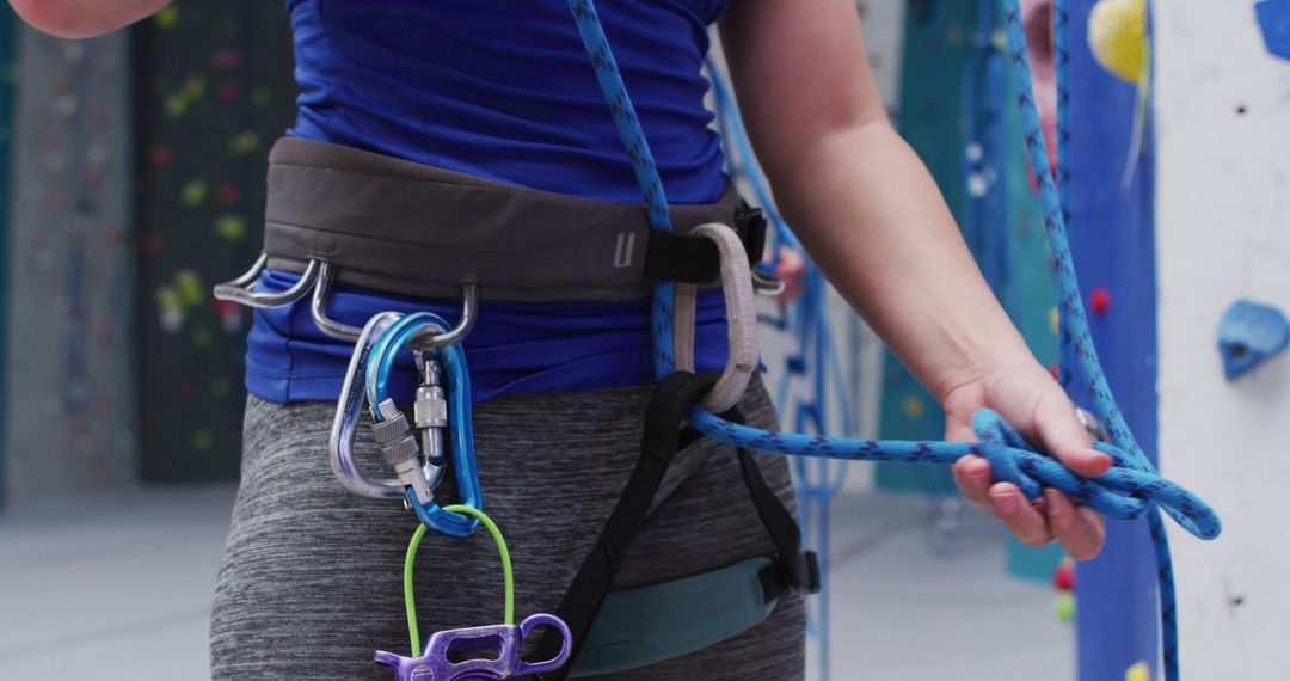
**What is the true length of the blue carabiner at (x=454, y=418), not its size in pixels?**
0.114 m

